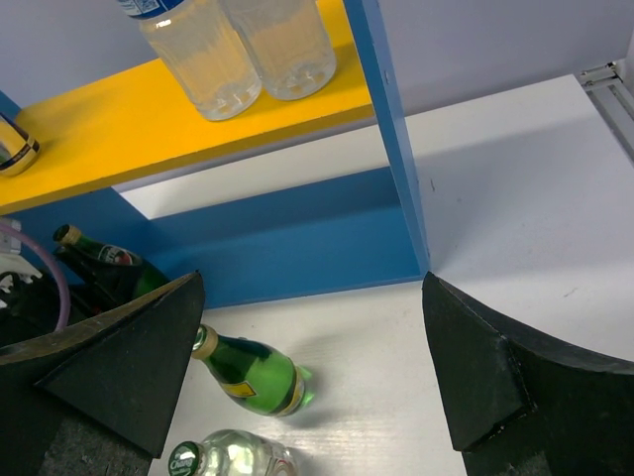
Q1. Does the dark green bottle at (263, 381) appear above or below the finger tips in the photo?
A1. below

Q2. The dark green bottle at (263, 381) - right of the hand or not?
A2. no

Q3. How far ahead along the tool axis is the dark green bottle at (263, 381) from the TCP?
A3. 52 mm

